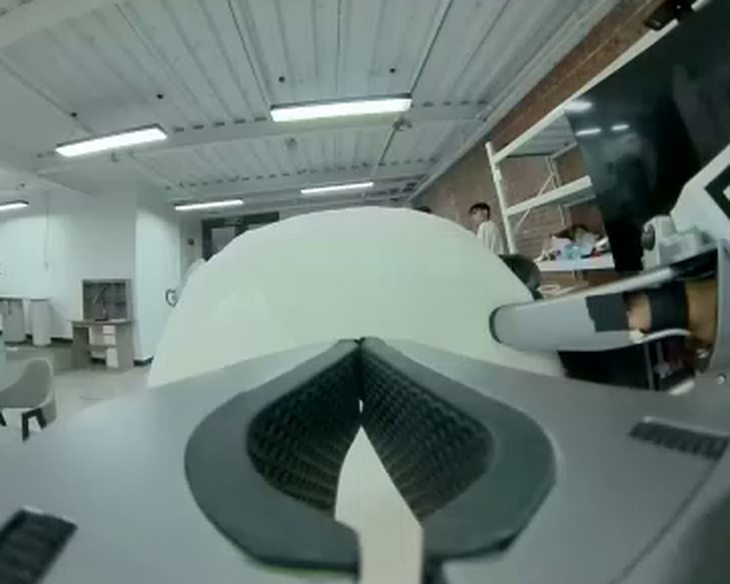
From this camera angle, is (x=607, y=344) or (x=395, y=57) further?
(x=395, y=57)

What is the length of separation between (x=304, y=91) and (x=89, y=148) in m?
2.11

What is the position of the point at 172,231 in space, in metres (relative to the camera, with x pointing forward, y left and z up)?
(4.814, 3.401, 0.908)

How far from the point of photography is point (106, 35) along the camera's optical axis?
117.9 centimetres

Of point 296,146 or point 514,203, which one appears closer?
point 514,203

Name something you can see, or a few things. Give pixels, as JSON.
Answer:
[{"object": "cushion", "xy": [322, 273]}]

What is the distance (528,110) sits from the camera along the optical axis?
2359 mm

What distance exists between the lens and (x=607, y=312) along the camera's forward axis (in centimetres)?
13.2

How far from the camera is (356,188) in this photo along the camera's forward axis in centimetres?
498.4

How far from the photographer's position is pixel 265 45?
1.69m

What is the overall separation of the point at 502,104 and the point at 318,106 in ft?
6.18

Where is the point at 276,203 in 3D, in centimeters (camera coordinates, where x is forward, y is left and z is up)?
(492.4, 153.1, 146.8)

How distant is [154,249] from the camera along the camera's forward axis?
4316mm

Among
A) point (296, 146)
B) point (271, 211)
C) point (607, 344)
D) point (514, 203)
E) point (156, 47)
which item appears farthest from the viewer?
point (271, 211)

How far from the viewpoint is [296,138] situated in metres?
3.38

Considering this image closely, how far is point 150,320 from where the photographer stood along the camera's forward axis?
423.8 cm

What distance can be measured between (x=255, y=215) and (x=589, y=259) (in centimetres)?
486.4

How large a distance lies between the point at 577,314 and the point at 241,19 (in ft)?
7.68
